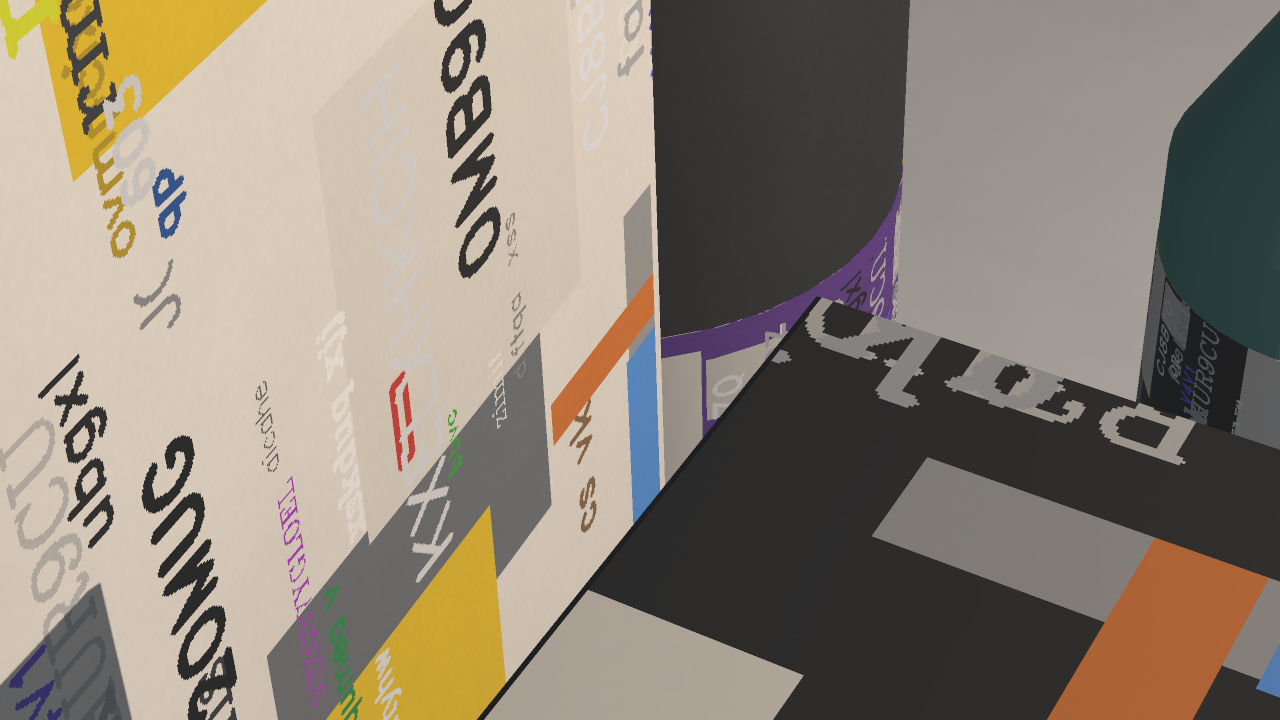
Q1. Which one's nearer, the spot at (1142,292) or the spot at (1178,466)?
A1. The spot at (1178,466)

Q2. How far is the spot at (932,609) from where the picture was taken? I need it in cm.
A2. ~15.7 centimeters

Q3. Of the two, the spot at (1182,398) and the spot at (622,719), which one is farther back?
A3. The spot at (1182,398)

Q4. Roughly how far is the spot at (1142,292) from the spot at (1178,466) in the actual scene? I need it in cm.
A4. ~45.8 centimeters

